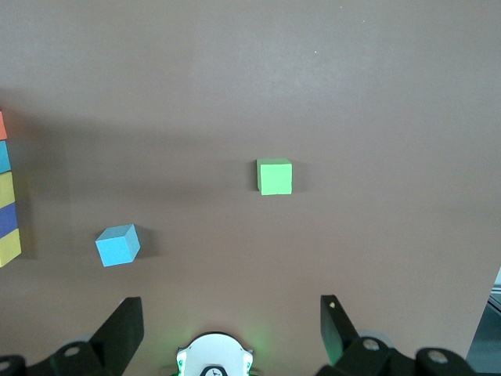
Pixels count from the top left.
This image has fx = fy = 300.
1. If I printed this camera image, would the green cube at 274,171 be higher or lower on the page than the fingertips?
The green cube at 274,171 is higher in the camera image.
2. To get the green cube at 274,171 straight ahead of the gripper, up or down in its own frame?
Go up.
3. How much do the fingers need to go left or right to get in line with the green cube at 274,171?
Maybe 5.6 centimeters right.
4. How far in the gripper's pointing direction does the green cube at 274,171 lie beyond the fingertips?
41.2 centimeters in the pointing direction.
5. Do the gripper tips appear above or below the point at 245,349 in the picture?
The gripper tips appear above the point at 245,349 in the picture.
